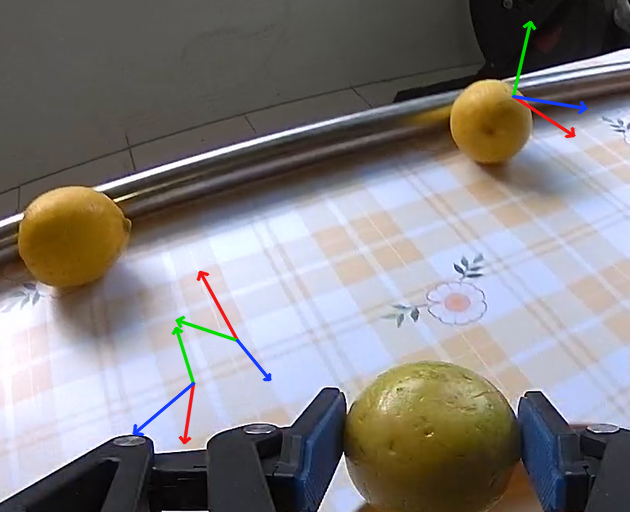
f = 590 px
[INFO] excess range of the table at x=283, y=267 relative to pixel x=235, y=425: 7.4 centimeters.
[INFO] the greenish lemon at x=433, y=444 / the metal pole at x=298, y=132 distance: 28.8 centimeters.
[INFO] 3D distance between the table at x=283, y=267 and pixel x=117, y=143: 117.8 centimeters.
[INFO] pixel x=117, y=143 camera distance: 137.0 centimeters.
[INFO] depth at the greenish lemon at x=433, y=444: 12.7 centimeters.
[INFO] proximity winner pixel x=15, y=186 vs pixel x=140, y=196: Pixel x=140, y=196.
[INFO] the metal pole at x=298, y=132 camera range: 38.4 centimeters.
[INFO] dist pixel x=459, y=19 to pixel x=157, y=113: 83.5 centimeters.
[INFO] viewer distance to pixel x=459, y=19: 149.2 centimeters.
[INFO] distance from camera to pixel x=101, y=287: 32.4 centimeters.
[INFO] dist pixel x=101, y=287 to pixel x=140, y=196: 6.5 centimeters.
